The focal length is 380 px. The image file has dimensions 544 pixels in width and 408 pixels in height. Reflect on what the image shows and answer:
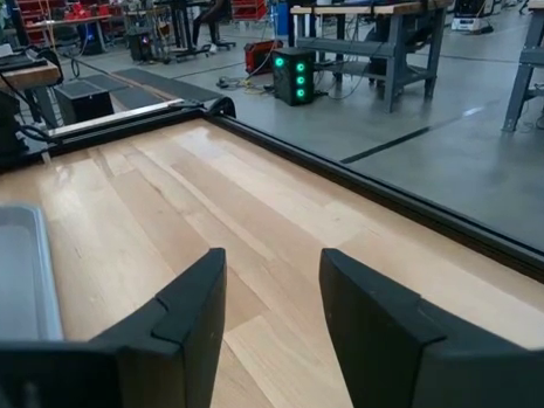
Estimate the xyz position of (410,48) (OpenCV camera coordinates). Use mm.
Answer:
(1238, -1408, 3490)

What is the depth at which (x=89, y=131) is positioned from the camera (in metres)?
0.72

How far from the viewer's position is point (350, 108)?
3.58m

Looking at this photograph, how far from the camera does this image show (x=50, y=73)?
171.2 centimetres

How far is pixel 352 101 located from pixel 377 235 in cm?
358.2

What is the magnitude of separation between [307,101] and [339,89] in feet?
1.43

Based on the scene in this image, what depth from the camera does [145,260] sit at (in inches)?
14.83

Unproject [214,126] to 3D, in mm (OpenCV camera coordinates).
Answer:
(-116, -154, 743)

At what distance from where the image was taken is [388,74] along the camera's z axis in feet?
11.28

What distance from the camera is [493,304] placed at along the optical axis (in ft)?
1.04

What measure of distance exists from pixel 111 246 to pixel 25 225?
0.456 feet

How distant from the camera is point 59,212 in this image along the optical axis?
0.47 metres

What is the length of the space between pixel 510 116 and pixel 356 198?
310.7 cm

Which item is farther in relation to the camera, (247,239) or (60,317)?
(247,239)

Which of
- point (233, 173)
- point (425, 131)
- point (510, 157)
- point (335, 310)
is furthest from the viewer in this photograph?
point (425, 131)

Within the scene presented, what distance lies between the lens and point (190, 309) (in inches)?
2.70

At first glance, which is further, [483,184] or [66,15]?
[66,15]

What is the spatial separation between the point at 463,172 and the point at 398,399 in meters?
2.57

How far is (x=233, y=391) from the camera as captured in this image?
25.0cm

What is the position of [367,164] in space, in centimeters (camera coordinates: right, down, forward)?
(61.6, -25.9, 250.6)

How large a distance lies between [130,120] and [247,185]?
0.39 m

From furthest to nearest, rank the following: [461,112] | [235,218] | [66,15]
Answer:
[66,15], [461,112], [235,218]

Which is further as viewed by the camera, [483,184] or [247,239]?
[483,184]
